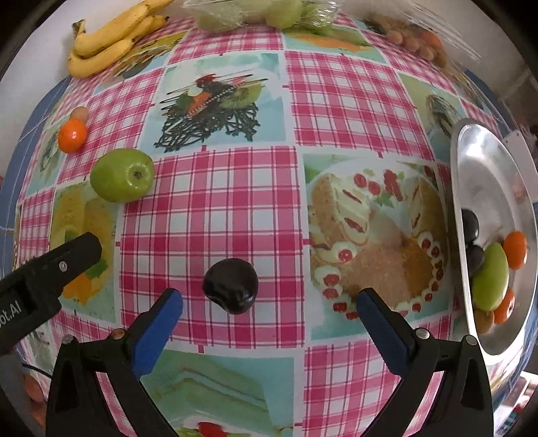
(1) I'd like to know the width of the dark plum at pixel (x=230, y=285). Answer in m. Just the number.
Solution: 0.026
(2) Depth comparison between the dark plum at pixel (x=230, y=285) and the tabletop at pixel (x=215, y=201): which is farther?
Solution: tabletop
